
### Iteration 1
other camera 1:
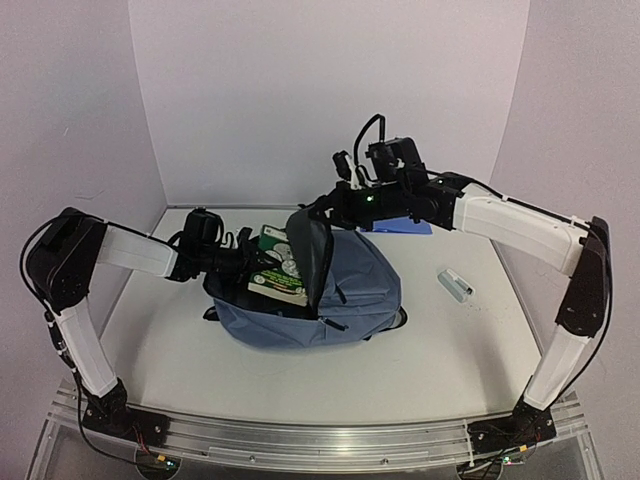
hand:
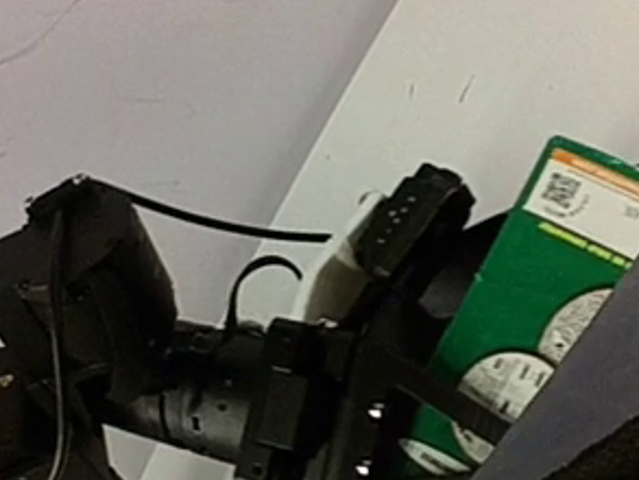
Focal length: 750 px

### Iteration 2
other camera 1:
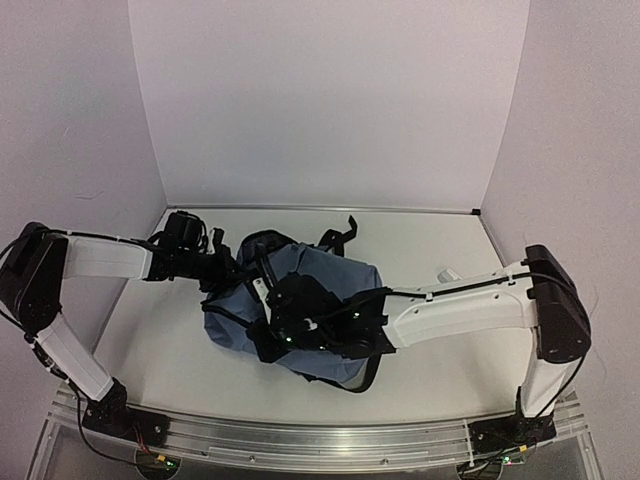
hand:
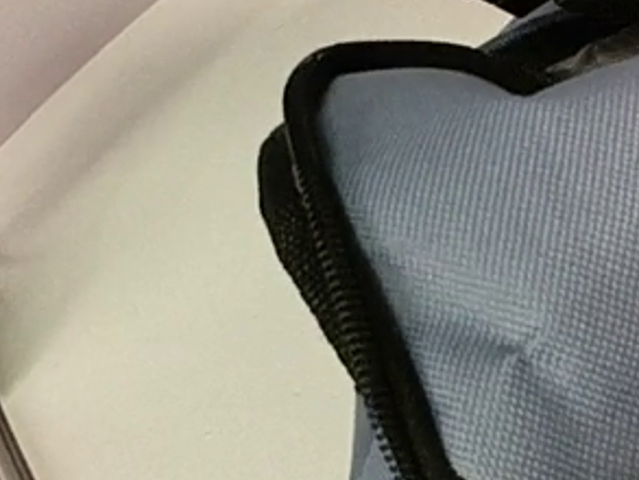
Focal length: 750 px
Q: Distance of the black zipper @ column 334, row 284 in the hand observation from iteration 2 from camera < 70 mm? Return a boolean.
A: false
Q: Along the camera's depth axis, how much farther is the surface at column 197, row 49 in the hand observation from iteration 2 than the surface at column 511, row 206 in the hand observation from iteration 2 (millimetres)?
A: Just about 314 mm.
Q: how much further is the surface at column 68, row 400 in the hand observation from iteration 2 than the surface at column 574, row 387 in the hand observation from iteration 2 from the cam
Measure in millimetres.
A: About 229 mm further away.
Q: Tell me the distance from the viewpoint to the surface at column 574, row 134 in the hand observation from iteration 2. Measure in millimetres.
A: Close to 111 mm.
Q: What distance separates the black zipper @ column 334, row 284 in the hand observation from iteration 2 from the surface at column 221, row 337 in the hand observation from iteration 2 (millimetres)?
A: It's about 204 mm.
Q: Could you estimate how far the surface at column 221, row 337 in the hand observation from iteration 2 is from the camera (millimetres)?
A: Close to 311 mm.
